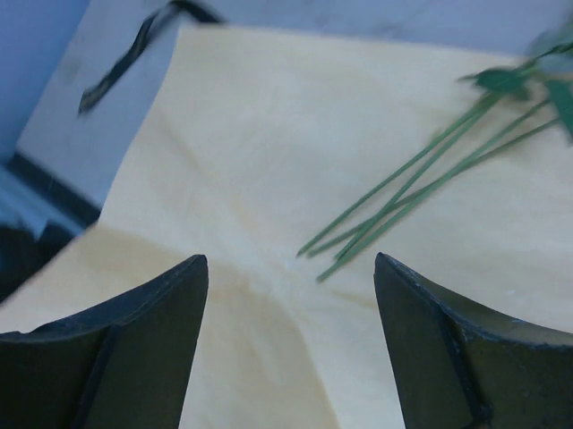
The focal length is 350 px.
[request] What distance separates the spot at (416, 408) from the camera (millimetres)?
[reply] 99
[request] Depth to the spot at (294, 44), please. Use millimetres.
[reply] 416
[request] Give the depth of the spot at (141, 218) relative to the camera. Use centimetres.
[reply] 45.0
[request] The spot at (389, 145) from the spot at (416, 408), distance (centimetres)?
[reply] 30.0
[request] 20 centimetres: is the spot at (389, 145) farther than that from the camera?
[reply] Yep.
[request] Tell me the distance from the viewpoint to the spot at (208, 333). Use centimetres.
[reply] 39.2
